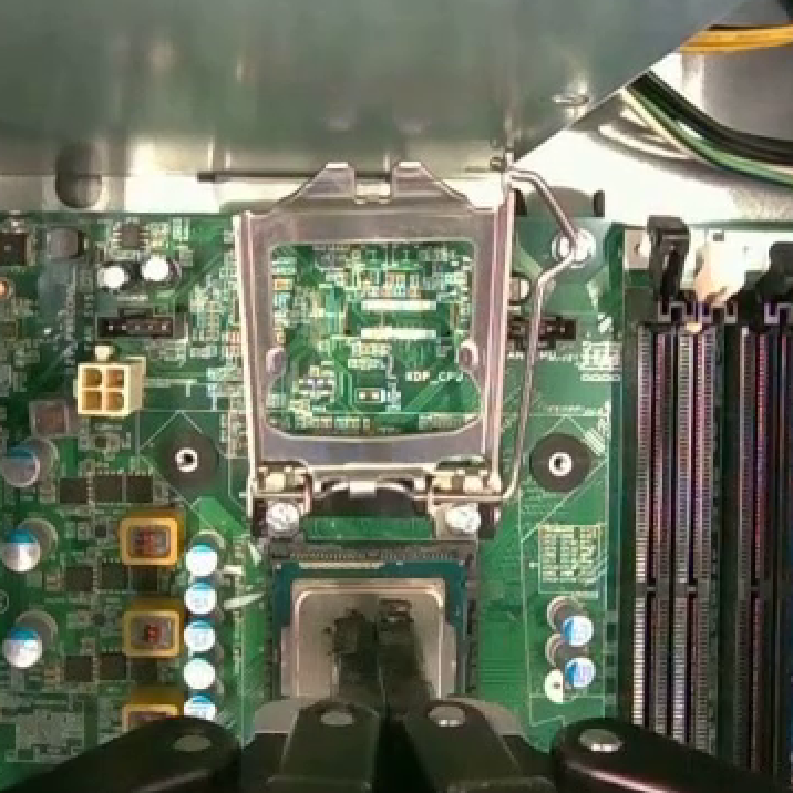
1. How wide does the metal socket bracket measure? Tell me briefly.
The span of the metal socket bracket from edge to edge is 48mm.
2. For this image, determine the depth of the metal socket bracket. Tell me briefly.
The metal socket bracket has a depth from the camera of 150mm.
